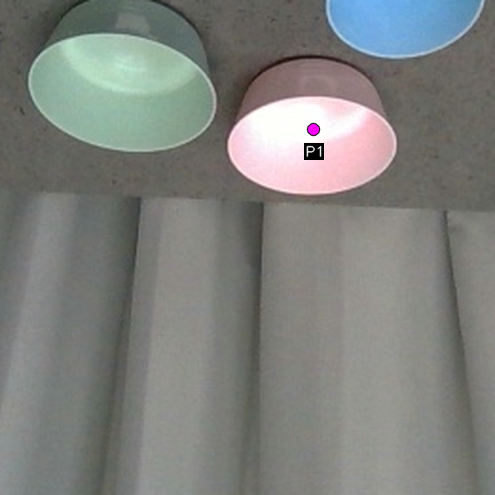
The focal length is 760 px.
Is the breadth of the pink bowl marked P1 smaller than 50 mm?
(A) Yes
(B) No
(B)

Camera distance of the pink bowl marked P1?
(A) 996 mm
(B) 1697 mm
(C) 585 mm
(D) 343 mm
(C)

